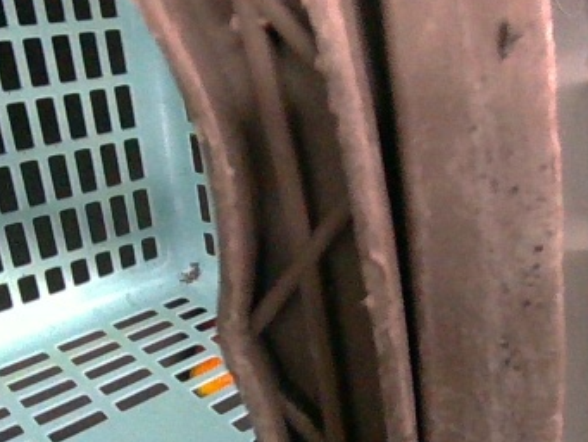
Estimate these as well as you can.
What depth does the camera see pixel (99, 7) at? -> It's 333 mm away.
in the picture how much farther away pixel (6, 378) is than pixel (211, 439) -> I'd say 40 mm.
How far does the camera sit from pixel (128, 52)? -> Somewhere near 346 mm.
